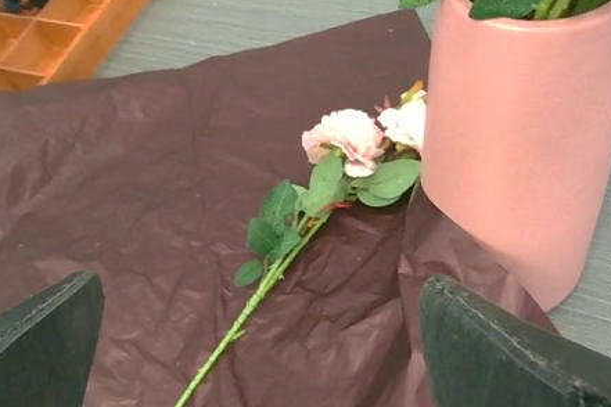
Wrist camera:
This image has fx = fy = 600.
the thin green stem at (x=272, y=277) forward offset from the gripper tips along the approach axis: 20 centimetres
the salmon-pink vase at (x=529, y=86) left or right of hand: right
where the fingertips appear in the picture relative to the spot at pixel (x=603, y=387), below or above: above
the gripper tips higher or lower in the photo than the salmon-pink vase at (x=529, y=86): lower
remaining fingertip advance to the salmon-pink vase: 13 centimetres
